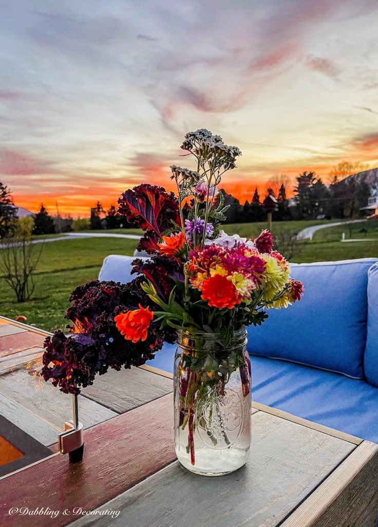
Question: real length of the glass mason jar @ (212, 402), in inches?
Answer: 6.7 inches or so.

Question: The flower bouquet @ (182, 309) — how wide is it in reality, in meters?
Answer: 0.269 meters wide.

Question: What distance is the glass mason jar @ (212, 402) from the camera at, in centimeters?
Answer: Maybe 74.6 centimeters.

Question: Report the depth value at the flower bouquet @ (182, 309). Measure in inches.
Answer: 29.0 inches from the camera.

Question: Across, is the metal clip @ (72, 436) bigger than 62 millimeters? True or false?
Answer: False

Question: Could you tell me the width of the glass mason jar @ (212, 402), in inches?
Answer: I'd put it at 3.6 inches.

